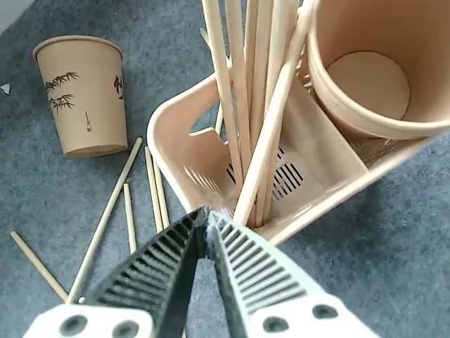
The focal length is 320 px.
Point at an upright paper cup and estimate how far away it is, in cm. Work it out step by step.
Position in the image: (83, 95)
Endpoints: (76, 35), (83, 156)
Size in pixels = sqrt((83 - 76)**2 + (156 - 35)**2) = 121 px
Physical size ~ 10.1 cm
Depth = focal length * physical size / size in pixels = 320 * 10.1 / 121 = 26.7 cm
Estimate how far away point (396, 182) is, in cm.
27.2
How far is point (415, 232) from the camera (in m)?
0.27
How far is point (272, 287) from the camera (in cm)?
8.9
